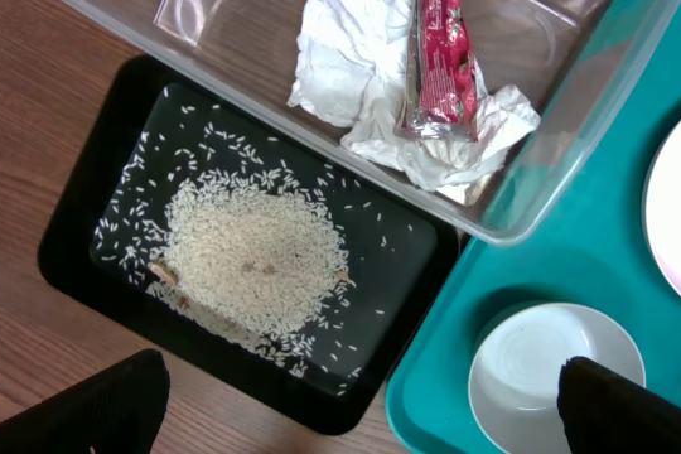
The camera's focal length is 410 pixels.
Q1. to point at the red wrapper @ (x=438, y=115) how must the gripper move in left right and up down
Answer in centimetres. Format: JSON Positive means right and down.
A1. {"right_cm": 4.6, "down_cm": -2.2}

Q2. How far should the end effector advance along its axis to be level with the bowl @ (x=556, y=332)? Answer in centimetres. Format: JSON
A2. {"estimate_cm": 18.3}

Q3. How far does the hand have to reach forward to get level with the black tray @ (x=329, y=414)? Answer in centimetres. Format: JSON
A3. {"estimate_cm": 15.6}

